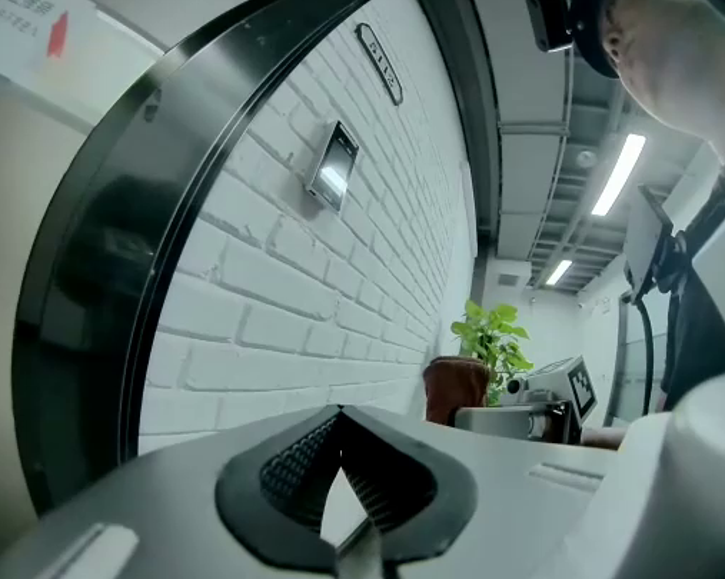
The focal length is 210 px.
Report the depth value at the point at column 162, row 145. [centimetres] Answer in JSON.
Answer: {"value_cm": 11.9}
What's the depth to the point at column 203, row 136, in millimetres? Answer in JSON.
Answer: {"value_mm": 147}
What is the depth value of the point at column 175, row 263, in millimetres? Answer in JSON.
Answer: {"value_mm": 166}
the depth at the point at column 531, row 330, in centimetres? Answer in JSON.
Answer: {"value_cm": 463.0}
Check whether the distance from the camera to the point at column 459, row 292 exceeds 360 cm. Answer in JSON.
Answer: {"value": false}
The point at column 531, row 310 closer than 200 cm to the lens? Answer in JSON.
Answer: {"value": false}
